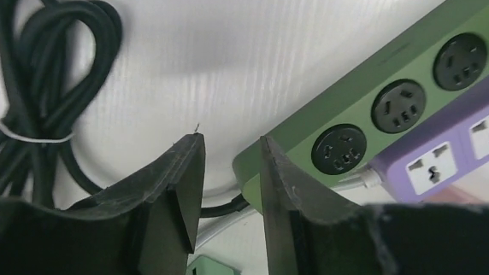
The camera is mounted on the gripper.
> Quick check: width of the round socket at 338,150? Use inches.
about 1.4in
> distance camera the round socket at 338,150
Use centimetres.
about 20.7cm
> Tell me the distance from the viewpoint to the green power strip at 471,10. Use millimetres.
about 192mm
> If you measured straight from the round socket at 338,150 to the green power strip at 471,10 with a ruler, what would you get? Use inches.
about 4.4in
